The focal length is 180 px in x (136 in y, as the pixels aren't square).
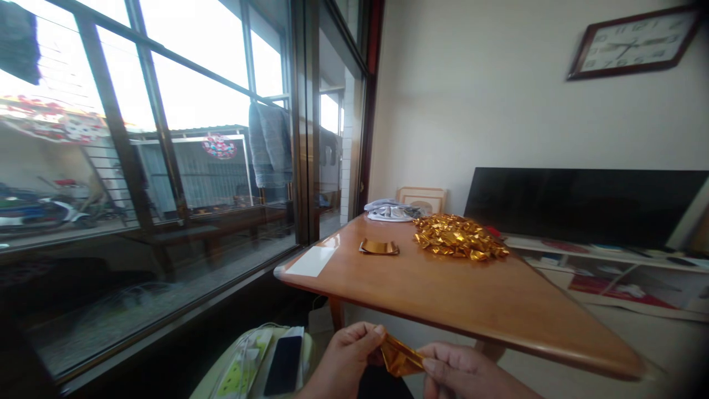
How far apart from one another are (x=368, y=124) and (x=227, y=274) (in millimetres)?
2301

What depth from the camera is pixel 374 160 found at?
1.871 meters

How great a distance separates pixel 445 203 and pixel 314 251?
1458 mm

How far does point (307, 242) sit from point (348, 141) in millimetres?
1318

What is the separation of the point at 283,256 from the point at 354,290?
62.3cm

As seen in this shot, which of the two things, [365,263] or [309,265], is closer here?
[365,263]

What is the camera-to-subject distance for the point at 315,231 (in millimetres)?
1132

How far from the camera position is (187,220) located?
1.693 metres

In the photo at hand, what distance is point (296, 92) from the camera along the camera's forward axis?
2.828 ft

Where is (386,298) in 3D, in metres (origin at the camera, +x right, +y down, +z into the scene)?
(0.075, 0.309, 0.440)

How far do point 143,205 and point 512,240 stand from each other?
3.102m

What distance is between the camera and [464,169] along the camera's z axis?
161.3 centimetres

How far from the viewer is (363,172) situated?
70.75 inches

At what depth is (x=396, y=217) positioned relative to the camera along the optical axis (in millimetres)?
1224

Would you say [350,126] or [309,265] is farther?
[350,126]

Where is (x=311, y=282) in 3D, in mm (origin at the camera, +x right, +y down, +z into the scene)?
(-127, 292, 499)

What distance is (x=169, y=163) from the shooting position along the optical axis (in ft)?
4.977

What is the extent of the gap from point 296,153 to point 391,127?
1.373 meters

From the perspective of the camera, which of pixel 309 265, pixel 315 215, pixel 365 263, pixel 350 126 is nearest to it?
pixel 365 263

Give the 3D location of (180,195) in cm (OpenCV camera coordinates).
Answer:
(-166.8, -11.2, 167.8)

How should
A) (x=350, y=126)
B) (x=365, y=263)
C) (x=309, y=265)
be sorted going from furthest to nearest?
1. (x=350, y=126)
2. (x=309, y=265)
3. (x=365, y=263)

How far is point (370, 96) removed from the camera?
5.109 feet
